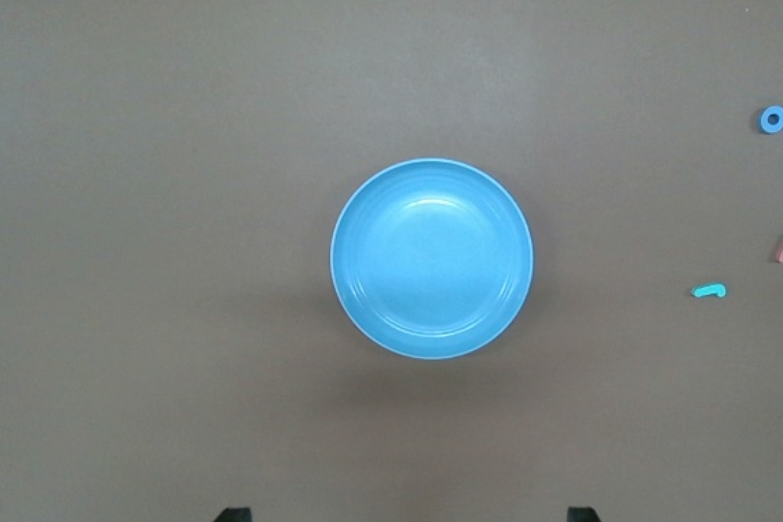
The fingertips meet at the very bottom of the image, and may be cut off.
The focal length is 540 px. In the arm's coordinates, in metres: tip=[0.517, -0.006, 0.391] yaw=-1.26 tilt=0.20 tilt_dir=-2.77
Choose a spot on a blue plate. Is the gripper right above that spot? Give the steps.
Blue plate: pixel (430, 256)
Spot straight below the gripper: (429, 266)
Error right in the image ≈ 0.001 m
Error up in the image ≈ 0.009 m
Image right, in the arm's axes = (cos(yaw), sin(yaw)) = (cos(-1.26), sin(-1.26)) = (0.306, -0.952)
Image up, in the arm's axes = (-sin(yaw), cos(yaw)) = (0.952, 0.306)
Move = error right × image right + error up × image up = 0.001 × (0.306, -0.952) + 0.009 × (0.952, 0.306) = (0.009, 0.002) m
New position = tip + move = (0.517, -0.006) + (0.009, 0.002) = (0.526, -0.004) m
Distance to move = √(0.009² + 0.002²) = 0.009 m
Lined up (within 0.02 m)? 0.009 < 0.02, so yes
